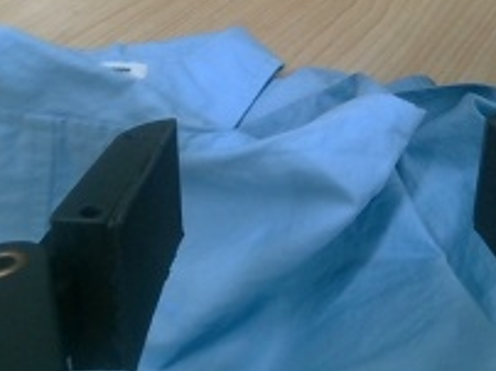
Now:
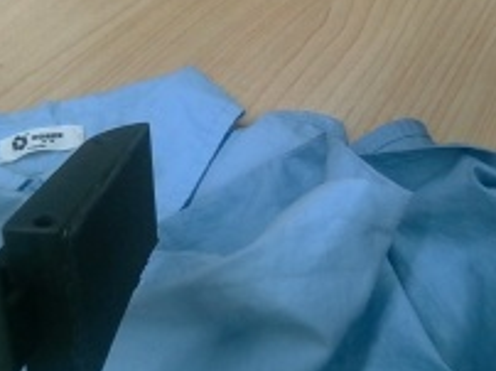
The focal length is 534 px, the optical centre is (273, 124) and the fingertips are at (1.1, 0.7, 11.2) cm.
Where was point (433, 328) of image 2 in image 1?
[431, 226]
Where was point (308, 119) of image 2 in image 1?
[337, 75]
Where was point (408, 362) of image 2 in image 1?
[410, 246]
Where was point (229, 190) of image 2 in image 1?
[271, 118]
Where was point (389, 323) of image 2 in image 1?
[397, 219]
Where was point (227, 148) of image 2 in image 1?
[268, 91]
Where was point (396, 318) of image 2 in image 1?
[403, 216]
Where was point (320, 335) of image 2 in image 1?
[350, 196]
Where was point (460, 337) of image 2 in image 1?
[452, 235]
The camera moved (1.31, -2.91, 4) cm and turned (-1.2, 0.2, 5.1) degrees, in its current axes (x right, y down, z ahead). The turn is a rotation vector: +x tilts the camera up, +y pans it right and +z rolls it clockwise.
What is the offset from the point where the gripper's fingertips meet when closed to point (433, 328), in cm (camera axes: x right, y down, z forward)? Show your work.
Match in image 1: (431, 226)
Lens distortion: small
Without the rotation = (431, 226) rotated by (1.2, -0.2, -5.1) degrees = (436, 200)
Disparity in y = 200 − 328 = -128 px
Pixels from centre = 200 − 124 = 76 px
Depth = (focal length × move down − pixels from centre × move ahead) ÷ disparity = (534 × (-2.91) − 76 × 4) ÷ (-128) = (-1553.94 − 304) ÷ (-128) = -1857.94 ÷ (-128) = 14.5 cm
Right of the camera = (x − centre x) × depth ÷ focal length = (433 − 273) × 14.5 ÷ 534 = 4.3 cm
Down from the camera = (y − centre y) × depth ÷ focal length = (328 − 124) × 14.5 ÷ 534 = 5.5 cm
Offset = (right, down, depth) − fingertips = (4.3, 5.5, 14.5) − (1.1, 0.7, 11.2) = (3.2, 4.8, 3.3) cm
If I closed now, would that point be between the fingertips? no
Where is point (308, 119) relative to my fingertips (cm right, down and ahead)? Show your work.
Match in image 1: (337, 75)
Lens distortion: small
Without the rotation = (337, 75) rotated by (1.2, -0.2, -5.1) degrees = (330, 58)
Disparity in y = 58 − 119 = -61 px
Pixels from centre = 58 − 124 = -66 px
Depth = (focal length × move down − pixels from centre × move ahead) ÷ disparity = (534 × (-2.91) − (-66) × 4) ÷ (-61) = (-1553.94 − (-264)) ÷ (-61) = -1289.94 ÷ (-61) = 21.1 cm
Right of the camera = (x − centre x) × depth ÷ focal length = (308 − 273) × 21.1 ÷ 534 = 1.4 cm
Down from the camera = (y − centre y) × depth ÷ focal length = (119 − 124) × 21.1 ÷ 534 = -0.2 cm
Offset = (right, down, depth) − fingertips = (1.4, -0.2, 21.1) − (1.1, 0.7, 11.2) = (0.3, -0.9, 9.9) cm
If I closed now, would that point be between the fingertips? no
